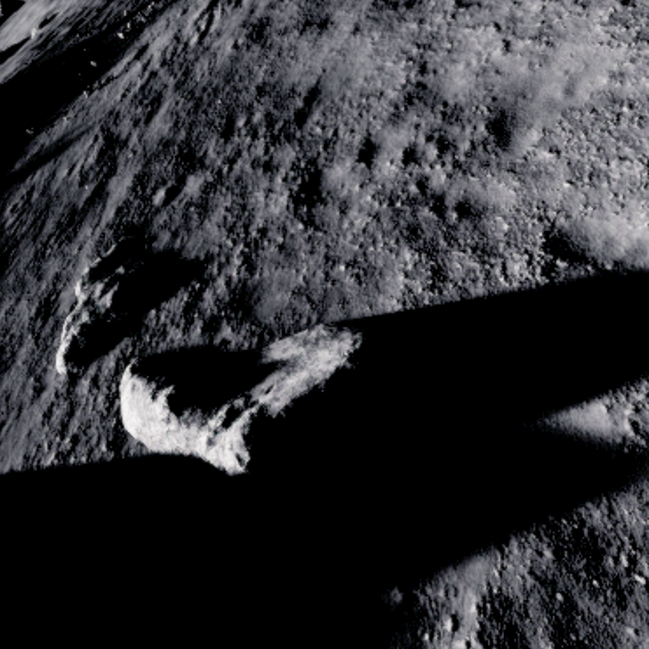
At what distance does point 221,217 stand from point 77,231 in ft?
15.4

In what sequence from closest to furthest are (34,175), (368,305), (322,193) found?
(368,305)
(322,193)
(34,175)

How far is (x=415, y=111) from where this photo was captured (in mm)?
8412

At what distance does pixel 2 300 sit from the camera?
470 inches

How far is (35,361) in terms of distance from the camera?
945 cm

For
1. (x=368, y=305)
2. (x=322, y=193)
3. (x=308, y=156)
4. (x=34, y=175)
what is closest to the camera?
(x=368, y=305)

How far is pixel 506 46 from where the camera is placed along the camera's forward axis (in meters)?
8.17

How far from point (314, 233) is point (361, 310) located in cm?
180

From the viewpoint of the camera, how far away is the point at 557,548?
4300mm

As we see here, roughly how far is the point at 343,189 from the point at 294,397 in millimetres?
3817

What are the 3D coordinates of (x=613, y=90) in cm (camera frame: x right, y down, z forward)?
(319, -265, 666)

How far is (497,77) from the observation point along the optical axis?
7869 mm

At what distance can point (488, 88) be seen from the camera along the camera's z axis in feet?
25.7

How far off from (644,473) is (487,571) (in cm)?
134

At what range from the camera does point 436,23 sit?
955 centimetres

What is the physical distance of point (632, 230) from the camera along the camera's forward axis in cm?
555

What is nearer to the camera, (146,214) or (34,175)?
(146,214)

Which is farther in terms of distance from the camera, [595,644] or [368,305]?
[368,305]

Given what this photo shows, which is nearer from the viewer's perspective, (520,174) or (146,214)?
(520,174)

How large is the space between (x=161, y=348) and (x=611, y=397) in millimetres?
5637

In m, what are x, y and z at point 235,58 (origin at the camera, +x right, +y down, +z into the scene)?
(-2.25, -6.52, 13.44)

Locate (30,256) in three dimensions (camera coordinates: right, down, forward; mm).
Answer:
(-7103, -1658, 12727)

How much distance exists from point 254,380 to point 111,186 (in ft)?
28.1
